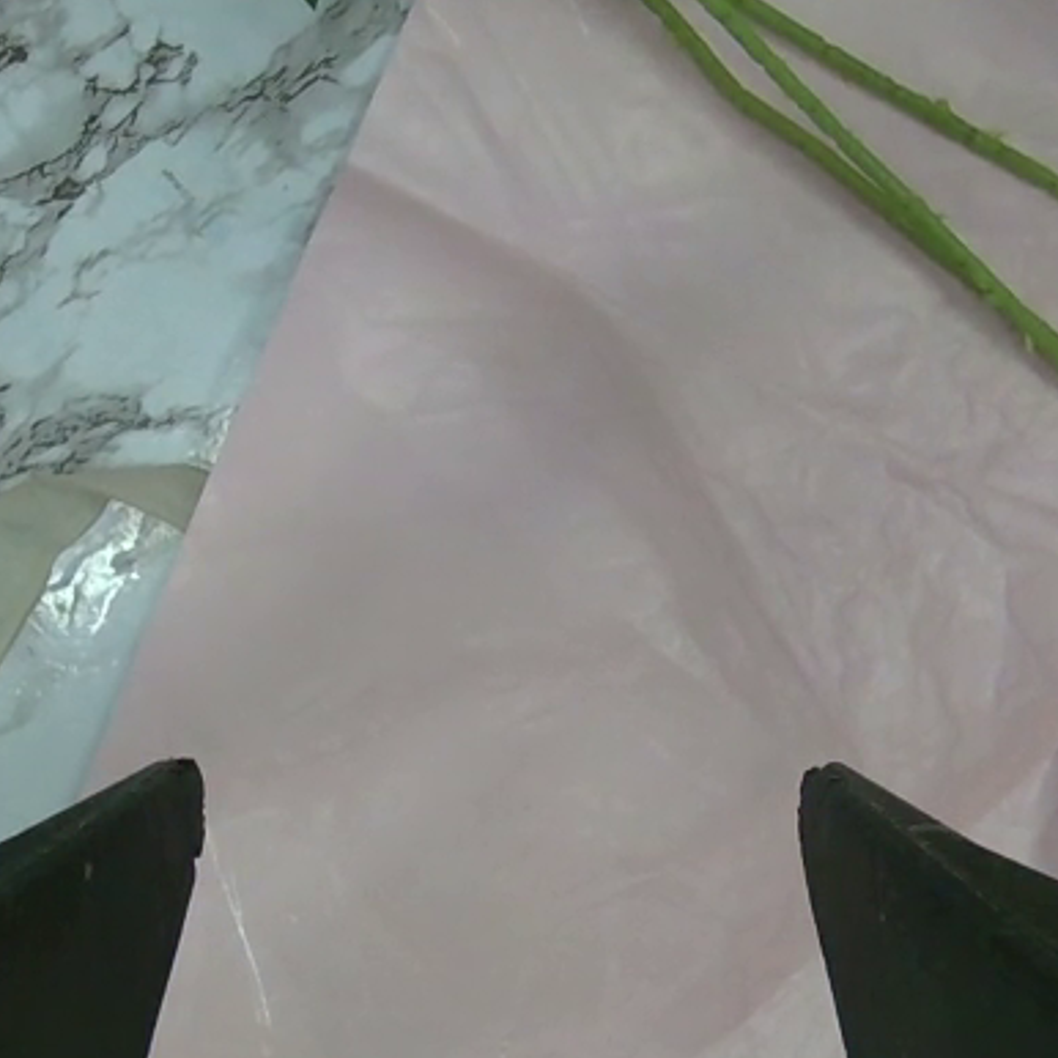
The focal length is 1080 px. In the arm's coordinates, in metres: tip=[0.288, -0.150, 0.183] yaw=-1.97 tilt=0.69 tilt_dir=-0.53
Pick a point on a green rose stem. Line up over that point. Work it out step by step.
Green rose stem: at (933, 111)
Spot straight below the gripper: (460, 607)
Error right in the image ≈ 0.131 m
Error up in the image ≈ 0.137 m
Image right, in the arm's axes = (cos(yaw), sin(yaw)) = (cos(-1.97), sin(-1.97)) = (-0.389, -0.921)
Image up, in the arm's axes = (-sin(yaw), cos(yaw)) = (0.921, -0.389)
Move = error right × image right + error up × image up = 0.131 × (-0.389, -0.921) + 0.137 × (0.921, -0.389) = (0.075, -0.174) m
Target = tip + move = (0.288, -0.150) + (0.075, -0.174) = (0.363, -0.324) m
Length of the move = √(0.075² + (-0.174)²) = 0.189 m
Lined up before the move (within 0.02 m)? 0.189 ≥ 0.02, so no
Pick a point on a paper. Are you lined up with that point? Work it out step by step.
Paper: at (634, 500)
Spot straight below the gripper: (460, 607)
Error right in the image ≈ 0.051 m
Error up in the image ≈ 0.031 m
Image right, in the arm's axes = (cos(yaw), sin(yaw)) = (cos(-1.97), sin(-1.97)) = (-0.389, -0.921)
Image up, in the arm's axes = (-sin(yaw), cos(yaw)) = (0.921, -0.389)
Move = error right × image right + error up × image up = 0.051 × (-0.389, -0.921) + 0.031 × (0.921, -0.389) = (0.009, -0.059) m
Target = tip + move = (0.288, -0.150) + (0.009, -0.059) = (0.297, -0.209) m
Length of the move = √(0.009² + (-0.059)²) = 0.060 m
Lined up (within 0.02 m)? 0.060 ≥ 0.02, so no
